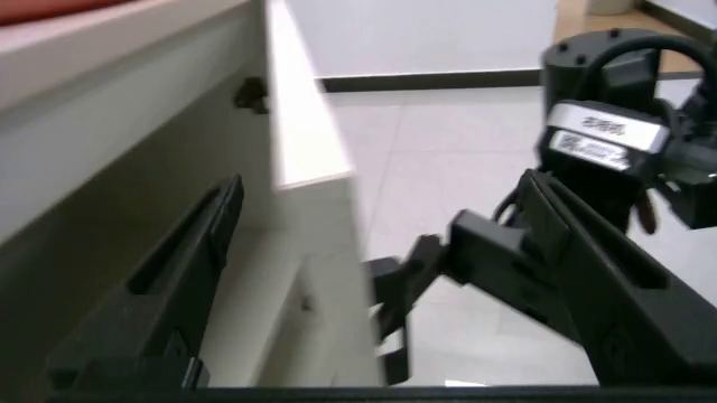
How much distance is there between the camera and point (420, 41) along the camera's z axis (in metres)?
1.856

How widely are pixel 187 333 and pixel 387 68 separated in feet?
6.654

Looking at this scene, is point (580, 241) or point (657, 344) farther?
point (580, 241)

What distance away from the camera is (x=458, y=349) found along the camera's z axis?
825 mm

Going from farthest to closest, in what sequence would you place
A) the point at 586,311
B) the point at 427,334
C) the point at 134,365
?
the point at 427,334
the point at 586,311
the point at 134,365

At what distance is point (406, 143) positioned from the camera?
165.2cm

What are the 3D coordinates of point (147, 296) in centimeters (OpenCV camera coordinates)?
(-4.6, 1.9, 7.9)

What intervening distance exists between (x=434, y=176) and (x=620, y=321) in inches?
54.51

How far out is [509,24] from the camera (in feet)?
5.515

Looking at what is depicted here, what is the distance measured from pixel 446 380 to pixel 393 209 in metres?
0.638

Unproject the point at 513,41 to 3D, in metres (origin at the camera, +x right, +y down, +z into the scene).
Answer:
(0.706, -0.752, 1.655)

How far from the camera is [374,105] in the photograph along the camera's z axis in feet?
6.244

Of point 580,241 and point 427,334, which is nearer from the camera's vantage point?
point 580,241

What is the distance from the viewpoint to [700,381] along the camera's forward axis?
6.8cm

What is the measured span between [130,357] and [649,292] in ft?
0.346

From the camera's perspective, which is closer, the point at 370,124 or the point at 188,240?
the point at 188,240

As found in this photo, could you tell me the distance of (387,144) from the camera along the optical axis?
5.578 ft

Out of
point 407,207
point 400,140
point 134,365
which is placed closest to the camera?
point 134,365

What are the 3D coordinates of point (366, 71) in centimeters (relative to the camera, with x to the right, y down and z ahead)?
(4.8, -74.0, 198.7)

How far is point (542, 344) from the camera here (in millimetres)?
821

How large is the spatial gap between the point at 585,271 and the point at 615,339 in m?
0.017

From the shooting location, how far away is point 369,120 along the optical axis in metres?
1.864

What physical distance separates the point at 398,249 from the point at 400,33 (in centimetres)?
128.0
